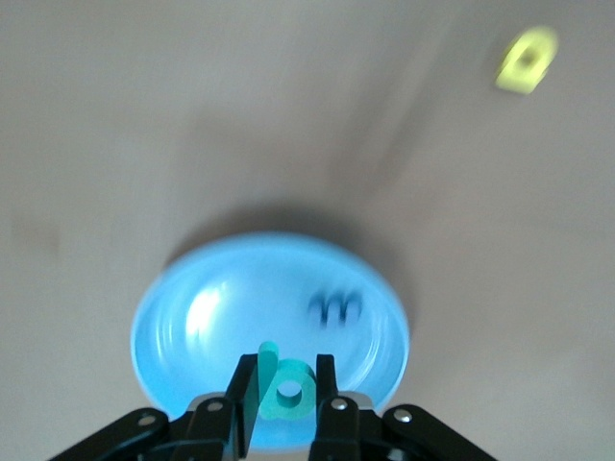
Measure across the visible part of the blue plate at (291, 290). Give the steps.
Actual span ≈ 18.8 cm
Opposite edges: (132, 330), (405, 316)
Span in the image = √((405 - 132)² + (330 - 316)²) = 273 px
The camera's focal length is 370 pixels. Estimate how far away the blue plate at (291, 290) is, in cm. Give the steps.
Depth = focal length × actual span / span in the image = 370 × 18.8 / 273 = 25.5 cm
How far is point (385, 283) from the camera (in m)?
0.27
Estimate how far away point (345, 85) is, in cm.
21.2
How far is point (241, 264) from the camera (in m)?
0.25
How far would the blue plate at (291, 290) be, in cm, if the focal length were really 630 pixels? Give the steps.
Depth = focal length × actual span / span in the image = 630 × 18.8 / 273 = 43.4 cm
